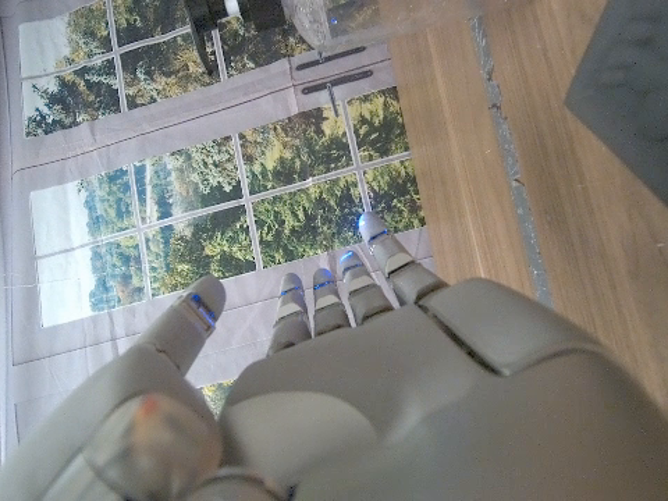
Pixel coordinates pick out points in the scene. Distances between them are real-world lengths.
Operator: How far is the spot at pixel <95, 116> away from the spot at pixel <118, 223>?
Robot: I get 8.1 inches.
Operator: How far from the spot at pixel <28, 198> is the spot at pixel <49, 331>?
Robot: Estimated: 9.2 inches.
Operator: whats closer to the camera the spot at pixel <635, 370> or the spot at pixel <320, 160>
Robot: The spot at pixel <635, 370> is nearer.
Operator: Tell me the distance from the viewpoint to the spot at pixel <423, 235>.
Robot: The spot at pixel <423, 235> sits about 20.5 inches away.
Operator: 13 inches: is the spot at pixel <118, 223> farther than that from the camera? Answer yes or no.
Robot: Yes
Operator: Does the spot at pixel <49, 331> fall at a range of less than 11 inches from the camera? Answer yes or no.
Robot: No
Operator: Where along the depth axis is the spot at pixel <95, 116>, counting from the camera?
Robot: It's about 22.6 inches away.
